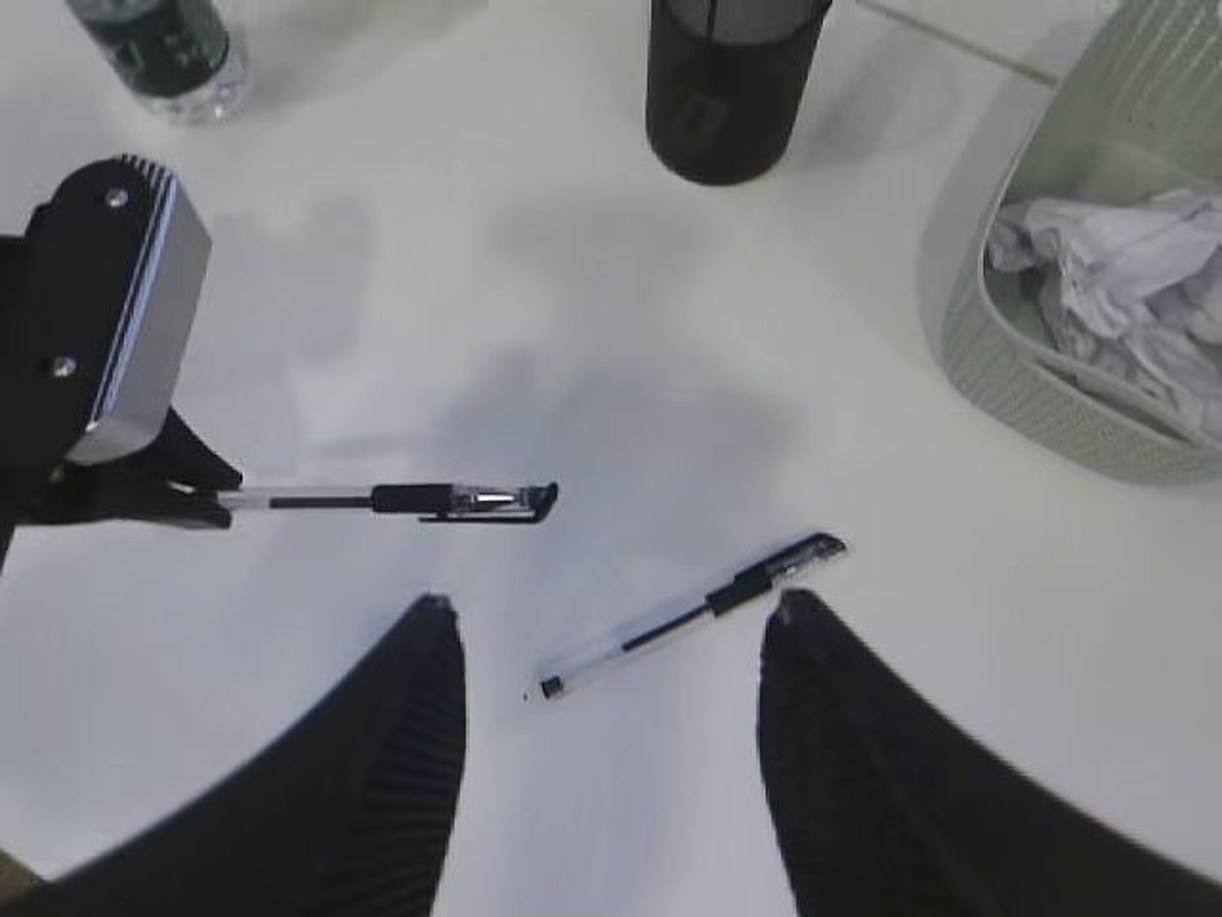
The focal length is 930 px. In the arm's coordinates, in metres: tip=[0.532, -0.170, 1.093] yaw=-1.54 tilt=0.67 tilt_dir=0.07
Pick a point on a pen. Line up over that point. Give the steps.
Pen: pixel (760, 577)
Going straight down, the gripper lands at: (615, 647)
Gap right in the image ≈ 0.066 m
Gap up in the image ≈ 0.030 m
Image right, in the arm's axes = (cos(yaw), sin(yaw)) = (cos(-1.54), sin(-1.54)) = (0.031, -1.000)
Image up, in the arm's axes = (-sin(yaw), cos(yaw)) = (1.000, 0.031)
Move = gap right × image right + gap up × image up = 0.066 × (0.031, -1.000) + 0.030 × (1.000, 0.031) = (0.032, -0.065) m
Goal = tip + move = (0.532, -0.170) + (0.032, -0.065) = (0.564, -0.235) m
Distance to move = √(0.032² + (-0.065)²) = 0.072 m
Lined up before moving (within 0.02 m)? 0.072 ≥ 0.02, so no
